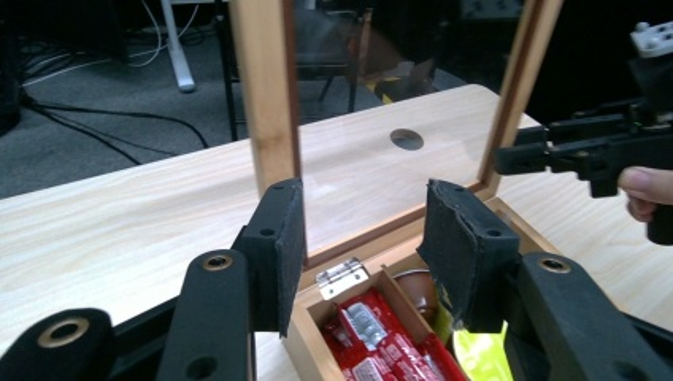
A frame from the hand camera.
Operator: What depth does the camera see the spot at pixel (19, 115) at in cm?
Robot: 129.9 centimetres
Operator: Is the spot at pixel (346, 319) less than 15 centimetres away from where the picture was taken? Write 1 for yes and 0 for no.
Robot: 0
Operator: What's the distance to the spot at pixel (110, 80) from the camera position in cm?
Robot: 155.9 centimetres
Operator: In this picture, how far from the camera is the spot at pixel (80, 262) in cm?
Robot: 31.1 centimetres
